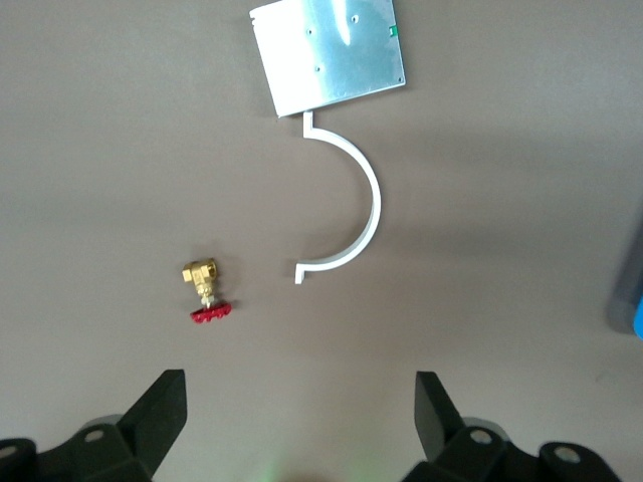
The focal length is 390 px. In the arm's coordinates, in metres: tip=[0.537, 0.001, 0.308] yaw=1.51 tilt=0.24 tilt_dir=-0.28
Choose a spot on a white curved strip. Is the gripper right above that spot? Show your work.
White curved strip: pixel (334, 261)
Spot straight below the gripper: (329, 214)
Gap right in the image ≈ 0.006 m
Gap up in the image ≈ -0.053 m
Image right, in the arm's axes = (cos(yaw), sin(yaw)) = (cos(1.51), sin(1.51)) = (0.061, 0.998)
Image up, in the arm's axes = (-sin(yaw), cos(yaw)) = (-0.998, 0.061)
Move = gap right * image right + gap up * image up = 0.006 * (0.061, 0.998) + (-0.053) * (-0.998, 0.061) = (0.053, 0.003) m
Goal = tip + move = (0.537, 0.001) + (0.053, 0.003) = (0.590, 0.004) m
Distance to move = sqrt(0.053^2 + 0.003^2) = 0.053 m
Lined up (within 0.02 m)? 0.053 >= 0.02, so no
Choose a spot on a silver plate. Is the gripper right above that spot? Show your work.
Silver plate: pixel (329, 50)
Spot straight below the gripper: (329, 214)
Gap right in the image ≈ 0.005 m
Gap up in the image ≈ 0.171 m
Image right, in the arm's axes = (cos(yaw), sin(yaw)) = (cos(1.51), sin(1.51)) = (0.061, 0.998)
Image up, in the arm's axes = (-sin(yaw), cos(yaw)) = (-0.998, 0.061)
Move = gap right * image right + gap up * image up = 0.005 * (0.061, 0.998) + 0.171 * (-0.998, 0.061) = (-0.170, 0.015) m
Goal = tip + move = (0.537, 0.001) + (-0.170, 0.015) = (0.367, 0.016) m
Distance to move = sqrt((-0.170)^2 + 0.015^2) = 0.171 m
Lined up (within 0.02 m)? 0.171 >= 0.02, so no
